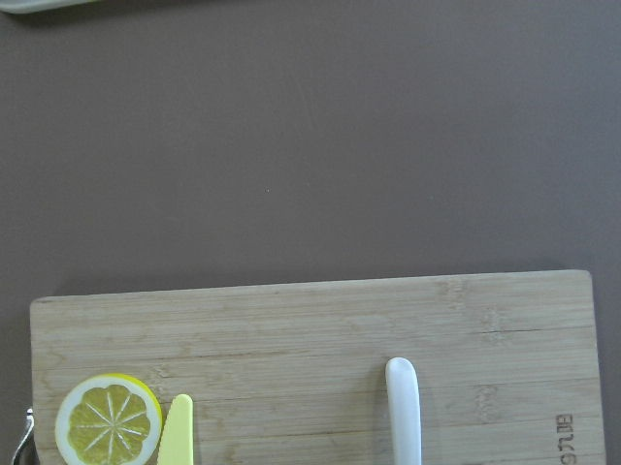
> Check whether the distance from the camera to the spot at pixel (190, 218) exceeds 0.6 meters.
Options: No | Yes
No
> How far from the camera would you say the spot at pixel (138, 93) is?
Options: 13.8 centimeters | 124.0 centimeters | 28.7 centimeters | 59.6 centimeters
28.7 centimeters
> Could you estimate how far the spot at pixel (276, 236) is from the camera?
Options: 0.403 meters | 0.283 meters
0.283 meters
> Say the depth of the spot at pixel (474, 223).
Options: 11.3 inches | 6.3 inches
11.3 inches
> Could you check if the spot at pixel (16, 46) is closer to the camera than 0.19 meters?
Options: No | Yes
No
